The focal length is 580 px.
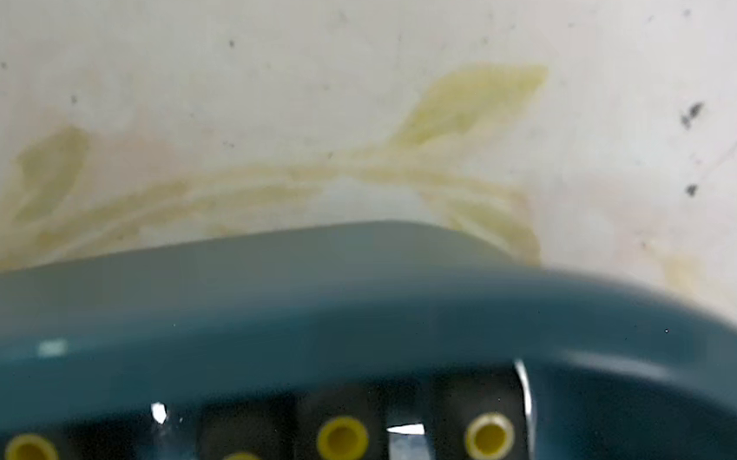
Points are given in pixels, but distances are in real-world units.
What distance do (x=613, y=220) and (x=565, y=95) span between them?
0.99 inches

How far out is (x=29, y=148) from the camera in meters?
0.099

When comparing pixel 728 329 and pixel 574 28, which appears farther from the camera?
pixel 574 28

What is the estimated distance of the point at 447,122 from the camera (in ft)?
0.347

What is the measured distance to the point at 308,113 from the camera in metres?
0.102

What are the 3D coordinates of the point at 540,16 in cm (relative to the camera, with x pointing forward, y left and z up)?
(10.3, -3.1, 3.6)

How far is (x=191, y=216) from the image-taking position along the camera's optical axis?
0.105 metres

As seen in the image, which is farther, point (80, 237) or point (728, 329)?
point (80, 237)

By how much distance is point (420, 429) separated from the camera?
0.382 feet

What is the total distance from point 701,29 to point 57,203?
4.73 inches

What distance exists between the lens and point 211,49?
0.322 feet

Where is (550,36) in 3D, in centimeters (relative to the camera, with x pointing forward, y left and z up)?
(10.4, -3.3, 3.3)

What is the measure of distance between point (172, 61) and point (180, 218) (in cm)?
2.6

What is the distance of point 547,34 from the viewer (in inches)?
4.08

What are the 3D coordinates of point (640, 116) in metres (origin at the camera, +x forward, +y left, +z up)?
(0.109, -0.051, 0.020)

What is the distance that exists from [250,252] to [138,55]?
0.120 feet

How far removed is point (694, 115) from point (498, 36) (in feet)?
0.135

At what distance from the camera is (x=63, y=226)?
10.3 centimetres

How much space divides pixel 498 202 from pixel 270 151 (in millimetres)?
43

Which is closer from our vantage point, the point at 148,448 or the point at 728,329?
the point at 728,329

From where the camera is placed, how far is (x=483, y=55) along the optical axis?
0.103 metres
